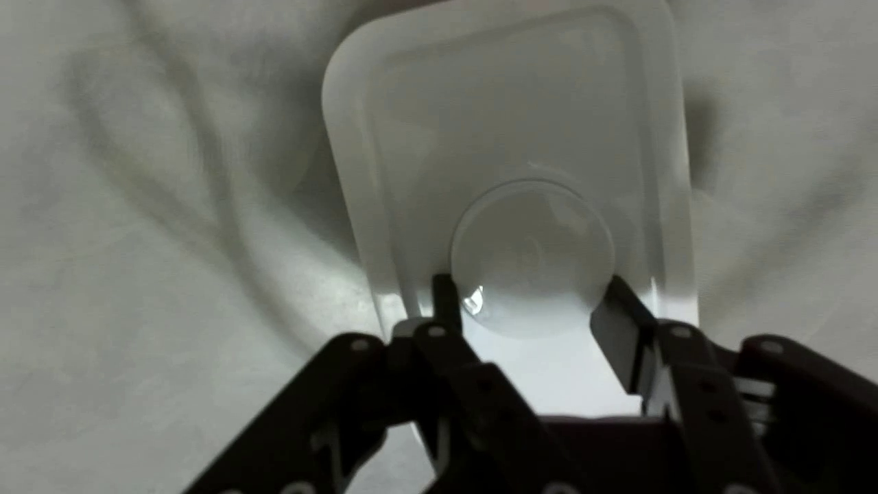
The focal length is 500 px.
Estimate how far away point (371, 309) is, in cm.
20.0
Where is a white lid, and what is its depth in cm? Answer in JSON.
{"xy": [504, 101], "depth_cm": 15.5}
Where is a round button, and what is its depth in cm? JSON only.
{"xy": [531, 242], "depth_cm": 15.5}
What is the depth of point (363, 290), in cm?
19.8
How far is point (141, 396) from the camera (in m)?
0.202
